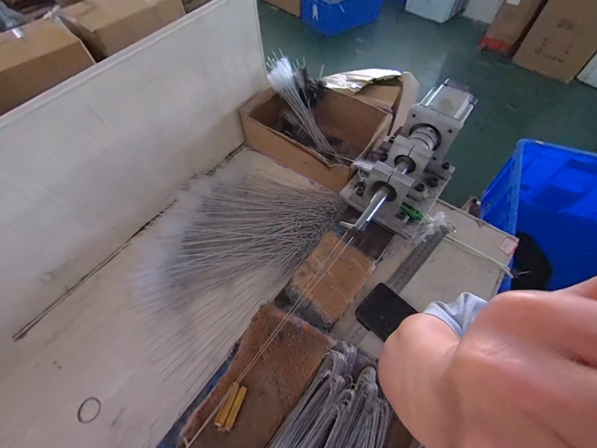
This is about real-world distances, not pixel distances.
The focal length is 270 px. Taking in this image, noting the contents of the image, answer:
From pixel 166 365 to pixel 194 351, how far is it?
1.72 inches

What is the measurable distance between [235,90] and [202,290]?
407 millimetres

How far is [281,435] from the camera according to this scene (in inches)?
14.06

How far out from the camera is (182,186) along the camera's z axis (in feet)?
1.815

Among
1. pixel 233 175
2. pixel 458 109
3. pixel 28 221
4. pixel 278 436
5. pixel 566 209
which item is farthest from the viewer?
pixel 566 209

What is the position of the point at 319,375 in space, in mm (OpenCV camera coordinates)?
(30, 216, 388)

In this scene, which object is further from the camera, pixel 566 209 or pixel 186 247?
pixel 566 209

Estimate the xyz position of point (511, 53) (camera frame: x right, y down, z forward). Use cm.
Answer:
(156.5, -125.7, 200.4)

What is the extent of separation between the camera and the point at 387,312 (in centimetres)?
45.2

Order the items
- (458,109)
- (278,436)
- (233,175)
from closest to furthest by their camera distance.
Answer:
1. (278,436)
2. (458,109)
3. (233,175)

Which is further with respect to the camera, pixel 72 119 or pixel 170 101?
pixel 170 101

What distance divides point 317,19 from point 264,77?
6.145 ft

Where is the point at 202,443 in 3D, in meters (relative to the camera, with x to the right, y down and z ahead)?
(-0.117, 0.269, 0.336)

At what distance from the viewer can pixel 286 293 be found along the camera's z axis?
1.448 feet

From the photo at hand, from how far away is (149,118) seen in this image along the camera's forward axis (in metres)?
0.459

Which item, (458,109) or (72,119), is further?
(458,109)

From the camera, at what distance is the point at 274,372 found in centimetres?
38.0

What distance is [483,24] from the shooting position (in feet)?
6.766

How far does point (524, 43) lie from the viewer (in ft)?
6.097

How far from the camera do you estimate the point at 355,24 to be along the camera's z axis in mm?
2042

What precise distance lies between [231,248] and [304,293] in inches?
6.23

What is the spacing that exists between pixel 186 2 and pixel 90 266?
2.499 meters

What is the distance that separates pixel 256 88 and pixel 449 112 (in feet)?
1.289
